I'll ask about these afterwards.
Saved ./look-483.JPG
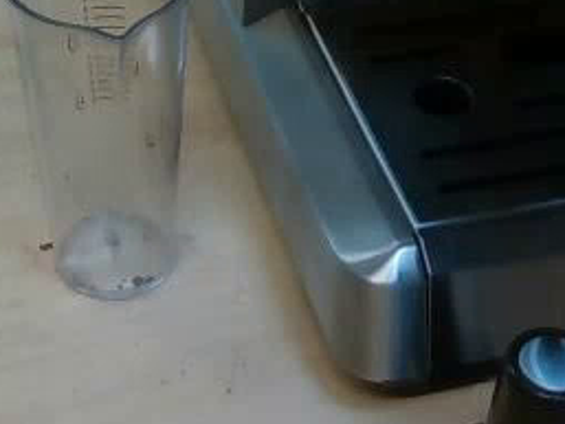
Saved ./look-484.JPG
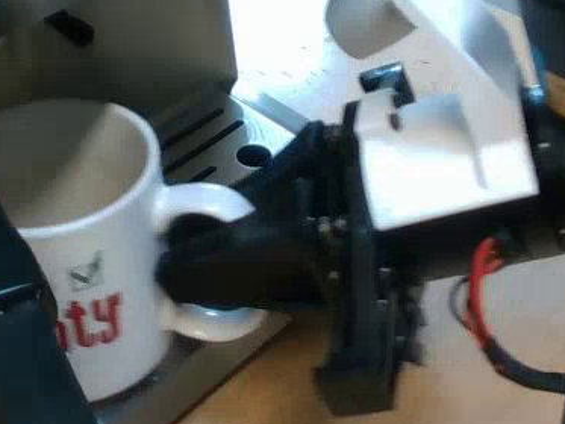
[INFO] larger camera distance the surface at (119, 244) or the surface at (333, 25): surface at (119, 244)
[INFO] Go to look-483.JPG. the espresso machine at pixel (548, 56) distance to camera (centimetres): 44.7
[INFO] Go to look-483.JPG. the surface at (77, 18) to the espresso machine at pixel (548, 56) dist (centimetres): 15.7
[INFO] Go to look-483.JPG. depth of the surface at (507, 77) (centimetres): 43.3
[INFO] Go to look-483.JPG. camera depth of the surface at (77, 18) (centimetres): 39.2
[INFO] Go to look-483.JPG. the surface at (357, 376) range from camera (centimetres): 39.7
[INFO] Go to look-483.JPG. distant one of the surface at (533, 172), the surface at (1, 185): surface at (1, 185)
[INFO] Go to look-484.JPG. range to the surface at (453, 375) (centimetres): 45.6
